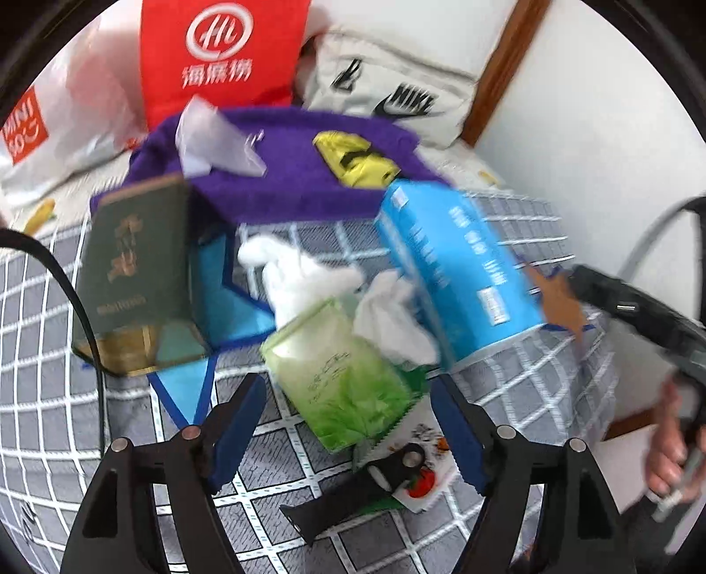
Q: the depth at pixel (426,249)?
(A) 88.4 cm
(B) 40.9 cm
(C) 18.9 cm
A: C
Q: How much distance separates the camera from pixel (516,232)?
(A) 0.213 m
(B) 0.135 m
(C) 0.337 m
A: C
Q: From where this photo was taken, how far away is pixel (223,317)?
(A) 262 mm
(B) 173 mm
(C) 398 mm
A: B
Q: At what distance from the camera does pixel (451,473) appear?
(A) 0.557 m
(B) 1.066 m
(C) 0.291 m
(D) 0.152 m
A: D
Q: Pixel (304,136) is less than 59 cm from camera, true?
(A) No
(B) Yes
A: B
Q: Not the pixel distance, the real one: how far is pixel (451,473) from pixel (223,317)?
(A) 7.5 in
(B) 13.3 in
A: A
